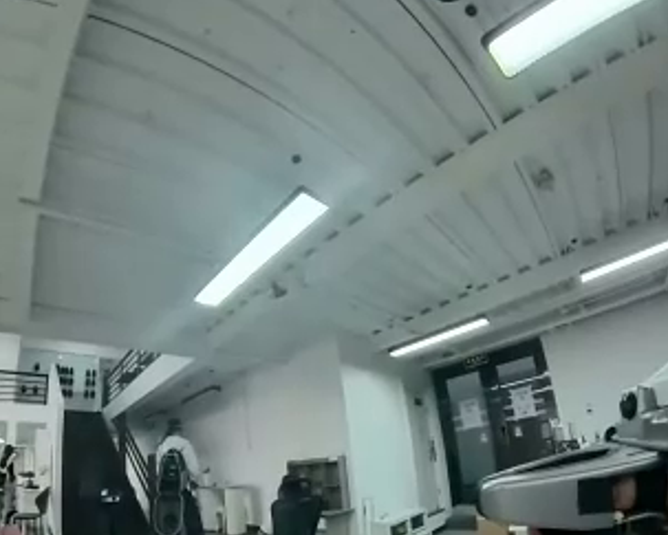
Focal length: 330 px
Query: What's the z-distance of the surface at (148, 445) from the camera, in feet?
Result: 14.7 feet
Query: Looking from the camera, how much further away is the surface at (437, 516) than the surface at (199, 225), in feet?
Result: 5.8 feet
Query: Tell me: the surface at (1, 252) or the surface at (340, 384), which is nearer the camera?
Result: the surface at (1, 252)
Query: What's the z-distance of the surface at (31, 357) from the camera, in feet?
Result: 18.0 feet
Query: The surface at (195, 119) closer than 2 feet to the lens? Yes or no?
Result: no
